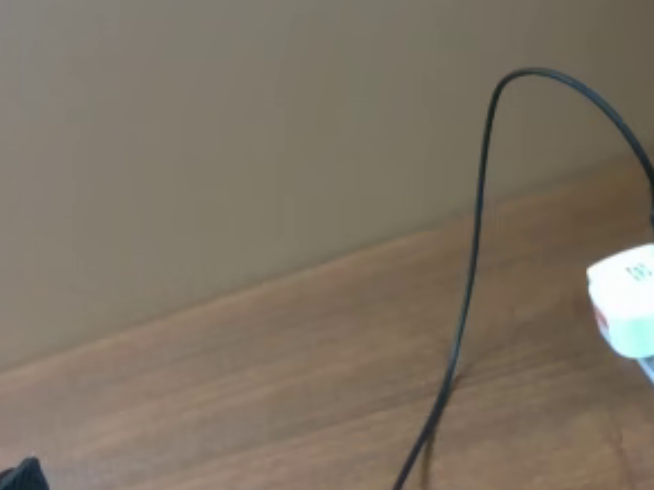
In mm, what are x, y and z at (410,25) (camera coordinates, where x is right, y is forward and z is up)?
(66, 560, 170)

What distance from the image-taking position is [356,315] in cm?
53.4

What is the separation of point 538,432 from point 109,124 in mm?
421

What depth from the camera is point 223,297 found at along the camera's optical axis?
2.157ft

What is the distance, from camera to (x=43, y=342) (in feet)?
2.290

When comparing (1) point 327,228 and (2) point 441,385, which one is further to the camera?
(1) point 327,228

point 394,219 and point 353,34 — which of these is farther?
point 394,219

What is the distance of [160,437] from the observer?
1.624 ft

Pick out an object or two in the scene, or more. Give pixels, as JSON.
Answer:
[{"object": "cable", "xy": [459, 338]}]

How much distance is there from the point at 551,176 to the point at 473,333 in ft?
0.706

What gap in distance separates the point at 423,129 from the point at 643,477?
1.163 feet

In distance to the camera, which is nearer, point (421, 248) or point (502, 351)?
point (502, 351)

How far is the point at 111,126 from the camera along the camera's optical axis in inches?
23.87

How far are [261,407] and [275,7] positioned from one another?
29.8 cm

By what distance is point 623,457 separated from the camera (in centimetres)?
31.8

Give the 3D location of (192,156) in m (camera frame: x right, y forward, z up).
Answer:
(-0.109, 0.614, 0.073)

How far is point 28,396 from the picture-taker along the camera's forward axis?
63.9cm

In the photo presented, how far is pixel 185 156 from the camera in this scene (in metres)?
0.614
